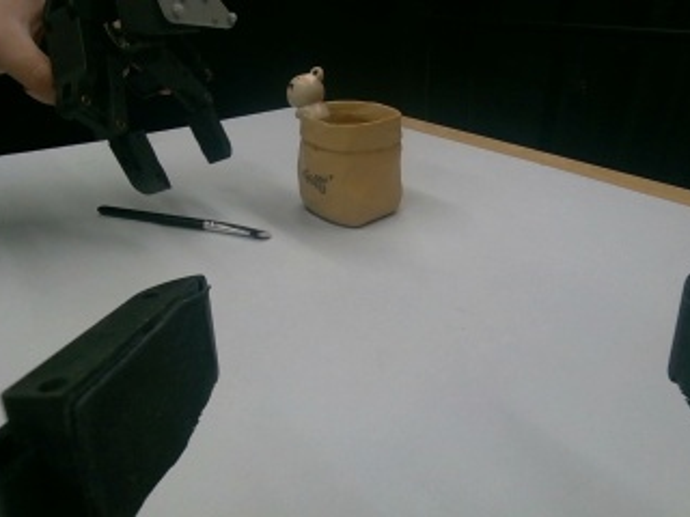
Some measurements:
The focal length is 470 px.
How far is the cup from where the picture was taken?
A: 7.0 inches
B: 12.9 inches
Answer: B
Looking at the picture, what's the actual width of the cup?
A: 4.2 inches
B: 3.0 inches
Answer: B
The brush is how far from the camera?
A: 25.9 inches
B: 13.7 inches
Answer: B
